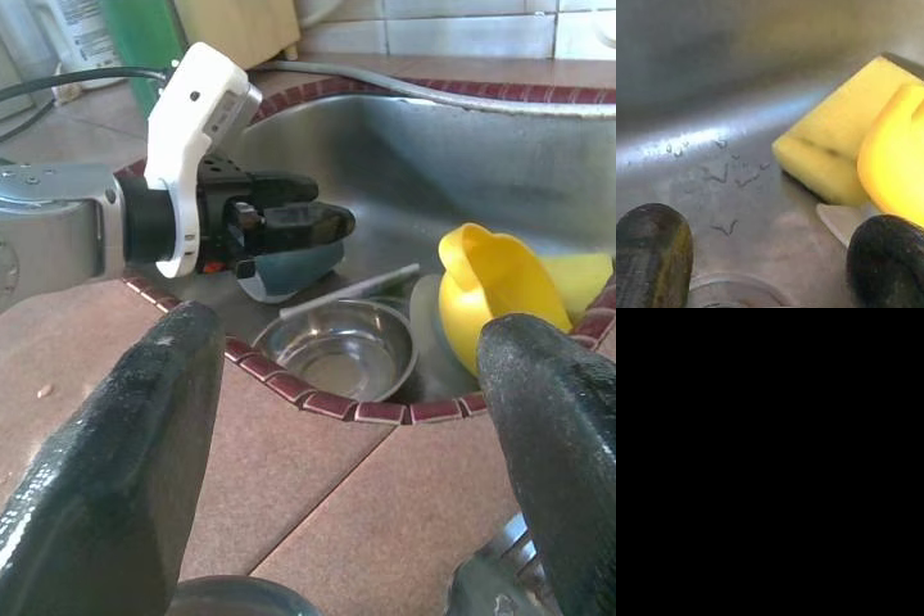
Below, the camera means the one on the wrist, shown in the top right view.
### Farther one, point (732,230) or point (872,205)? Return JSON.
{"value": "point (732,230)"}

### Distance of point (881,162) from the lens (metres)? No need to be exact. Return JSON.
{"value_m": 0.19}

### Depth estimate for point (763,244), please. Measure in metres. No need to be exact. Return JSON.
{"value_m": 0.28}

